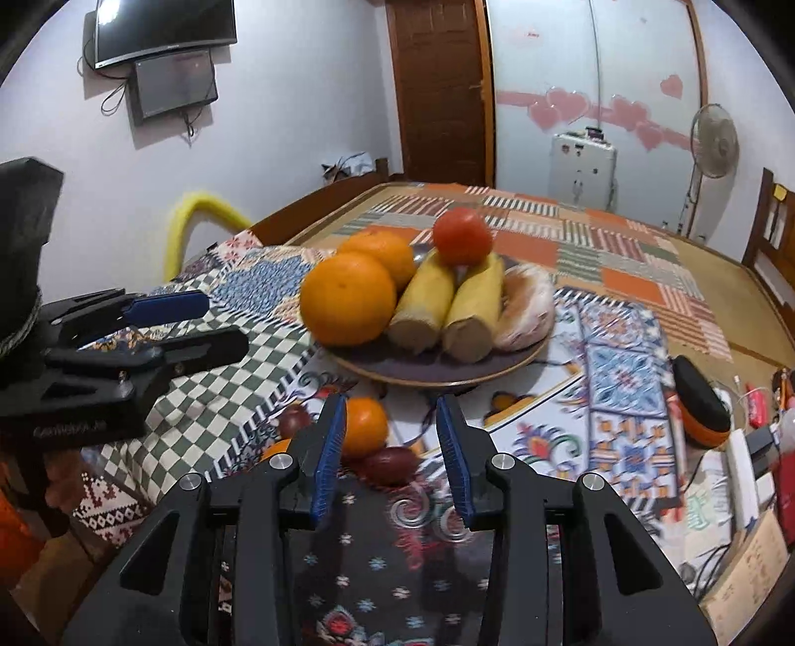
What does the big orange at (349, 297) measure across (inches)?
about 2.5 in
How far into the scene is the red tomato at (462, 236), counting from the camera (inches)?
about 8.5 in
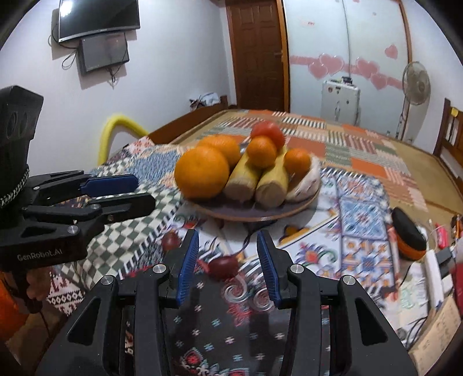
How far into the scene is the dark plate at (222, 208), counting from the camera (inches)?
about 8.1 in
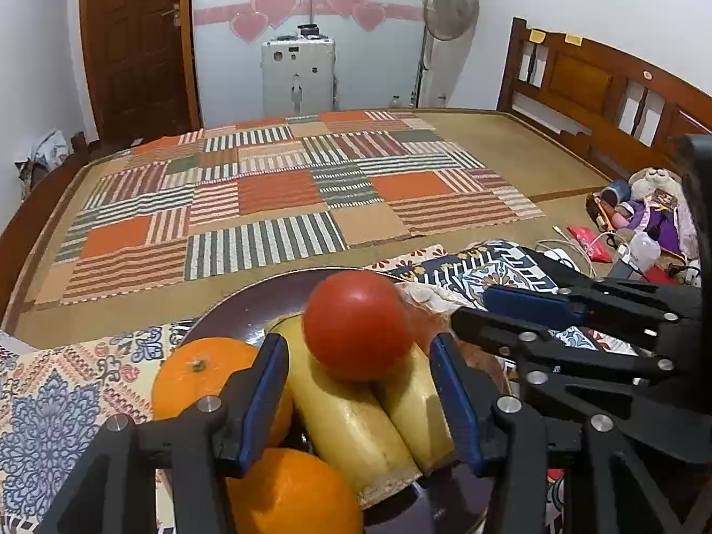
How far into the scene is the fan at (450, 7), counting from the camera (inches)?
about 49.8 in
